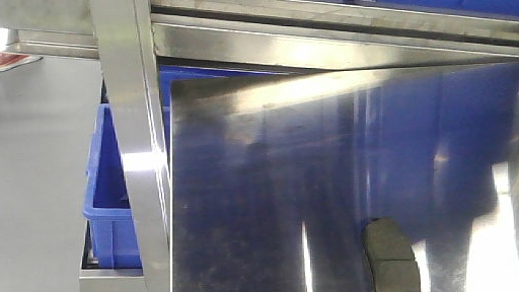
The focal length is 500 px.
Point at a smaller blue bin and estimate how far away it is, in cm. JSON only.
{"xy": [106, 210], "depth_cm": 86.8}
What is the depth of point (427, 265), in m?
0.400
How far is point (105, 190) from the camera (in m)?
0.971
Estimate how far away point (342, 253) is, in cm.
40.9
